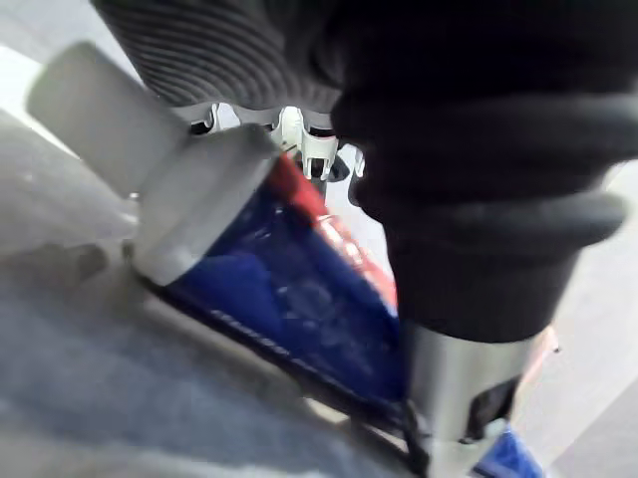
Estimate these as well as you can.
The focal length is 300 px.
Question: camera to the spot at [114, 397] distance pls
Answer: ~2.9 in.

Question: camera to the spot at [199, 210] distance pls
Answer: ~3.5 in.

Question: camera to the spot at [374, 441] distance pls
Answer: ~3.8 in.

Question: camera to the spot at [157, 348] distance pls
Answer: ~3.7 in.

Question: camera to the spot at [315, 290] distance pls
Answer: ~3.6 in.

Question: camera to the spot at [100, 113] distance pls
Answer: ~2.9 in.

